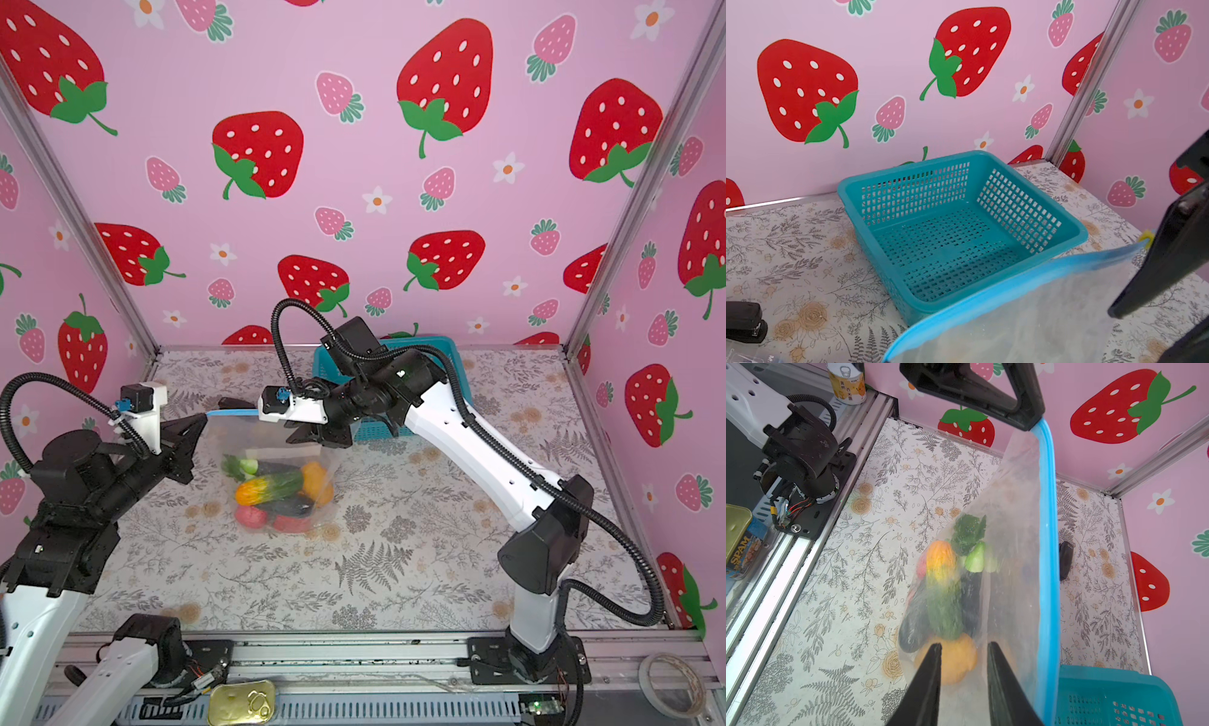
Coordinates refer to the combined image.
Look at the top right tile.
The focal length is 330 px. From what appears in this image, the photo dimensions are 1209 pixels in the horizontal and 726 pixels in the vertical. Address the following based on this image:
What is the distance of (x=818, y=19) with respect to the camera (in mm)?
483

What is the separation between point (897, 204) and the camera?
60.8cm

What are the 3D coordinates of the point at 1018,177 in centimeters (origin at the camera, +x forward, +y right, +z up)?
(67.2, 8.8, 0.5)

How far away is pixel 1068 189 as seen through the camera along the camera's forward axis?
0.919 m

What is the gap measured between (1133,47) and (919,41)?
52.7 cm

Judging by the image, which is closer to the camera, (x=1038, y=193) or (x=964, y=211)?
(x=1038, y=193)

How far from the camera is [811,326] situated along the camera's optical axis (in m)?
0.411

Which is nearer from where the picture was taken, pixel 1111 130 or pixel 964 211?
pixel 964 211

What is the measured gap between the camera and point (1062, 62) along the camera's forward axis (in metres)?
0.878

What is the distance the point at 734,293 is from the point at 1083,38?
0.889m

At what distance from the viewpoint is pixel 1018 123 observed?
90.5 centimetres

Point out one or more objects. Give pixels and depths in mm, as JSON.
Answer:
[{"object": "teal basket", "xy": [959, 227], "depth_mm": 666}]

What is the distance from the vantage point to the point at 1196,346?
162 mm

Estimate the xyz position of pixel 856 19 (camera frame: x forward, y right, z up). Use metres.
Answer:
(0.521, -0.185, 0.251)

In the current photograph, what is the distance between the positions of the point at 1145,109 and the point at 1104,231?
28.0 centimetres

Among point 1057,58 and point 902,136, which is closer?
point 902,136

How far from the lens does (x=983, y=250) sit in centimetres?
63.7

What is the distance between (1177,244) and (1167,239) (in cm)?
2.8
